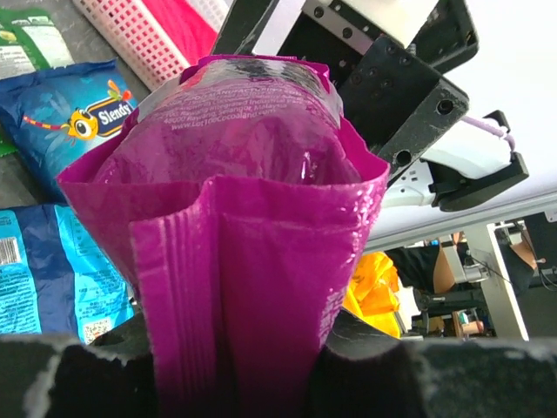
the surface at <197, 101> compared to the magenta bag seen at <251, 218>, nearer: the magenta bag seen at <251, 218>
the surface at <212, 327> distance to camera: 6.3 centimeters
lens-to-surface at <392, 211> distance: 90.6 centimeters
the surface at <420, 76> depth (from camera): 20.8 centimeters
